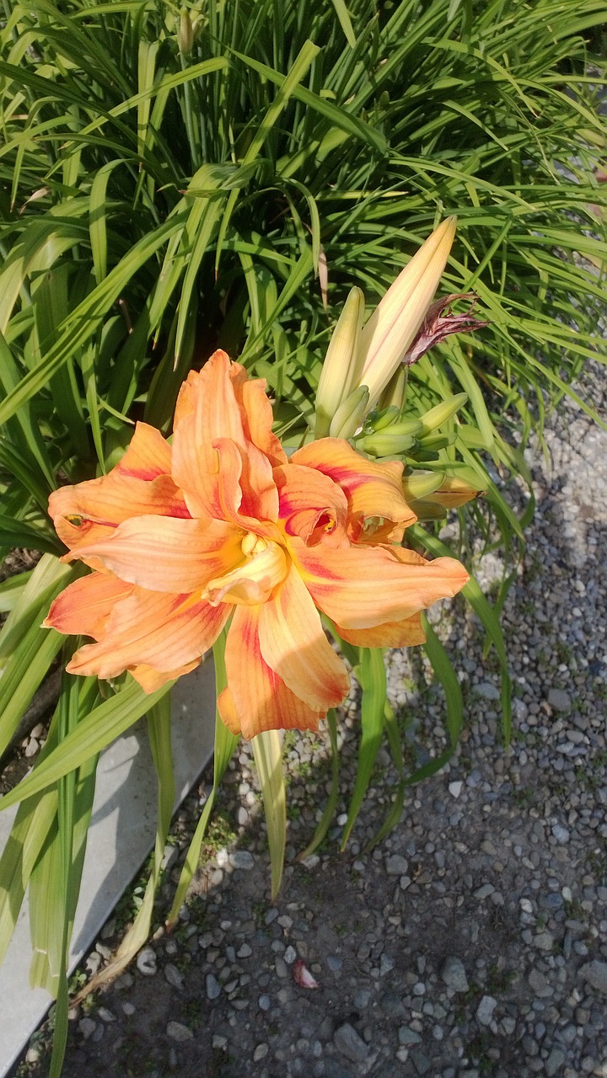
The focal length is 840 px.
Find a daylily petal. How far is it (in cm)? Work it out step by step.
Position in the image: (166, 551)
Opposite edges: (67, 555), (240, 551)
Size in the image = √((240 − 67)² + (555 − 551)²) = 173 px
Physical size ≈ 5.5 cm
Depth = focal length × physical size / size in the image = 840 × 5.5 / 173 = 26.7 cm
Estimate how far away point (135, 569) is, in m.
0.263
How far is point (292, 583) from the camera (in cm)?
28.8
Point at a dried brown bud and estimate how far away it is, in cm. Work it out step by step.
Position in the image: (443, 324)
Opposite edges: (403, 359), (476, 297)
Size in the image = √((476 − 403)² + (359 − 297)²) = 96 px
Physical size ≈ 3.7 cm
Depth = focal length × physical size / size in the image = 840 × 3.7 / 96 = 32.4 cm
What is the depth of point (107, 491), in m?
0.283
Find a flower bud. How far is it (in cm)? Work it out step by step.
Position in the image: (402, 312)
Opposite edges: (369, 400), (452, 216)
Size in the image = √((452 − 369)² + (400 − 216)²) = 202 px
Physical size ≈ 7.6 cm
Depth = focal length × physical size / size in the image = 840 × 7.6 / 202 = 31.6 cm
